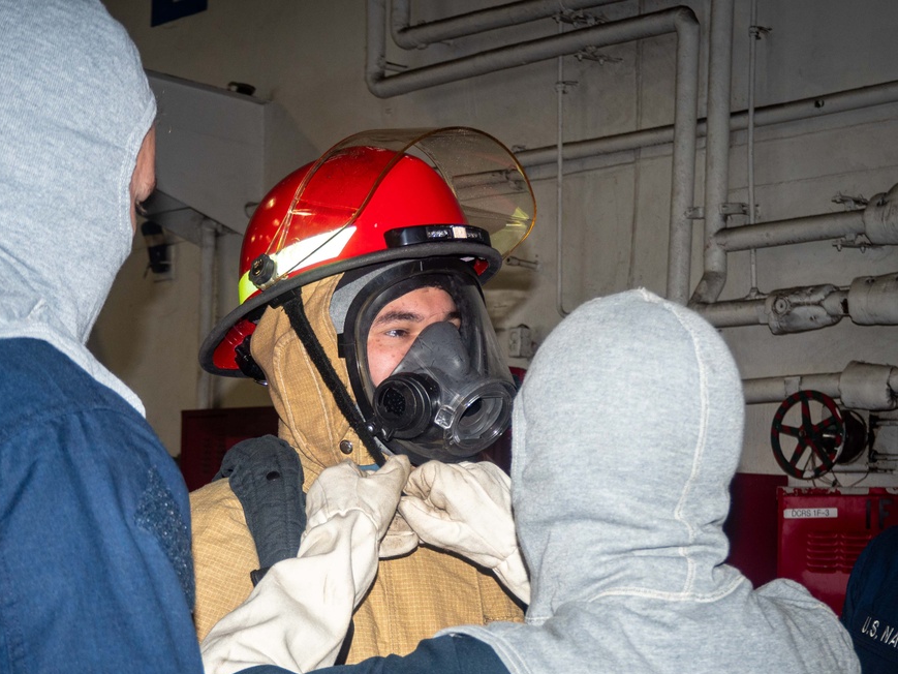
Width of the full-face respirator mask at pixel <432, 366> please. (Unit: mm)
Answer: 158
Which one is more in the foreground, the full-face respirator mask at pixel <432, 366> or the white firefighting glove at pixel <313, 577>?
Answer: white firefighting glove
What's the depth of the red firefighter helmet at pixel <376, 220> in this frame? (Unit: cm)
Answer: 162.2
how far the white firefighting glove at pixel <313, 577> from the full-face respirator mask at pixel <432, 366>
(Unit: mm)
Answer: 394
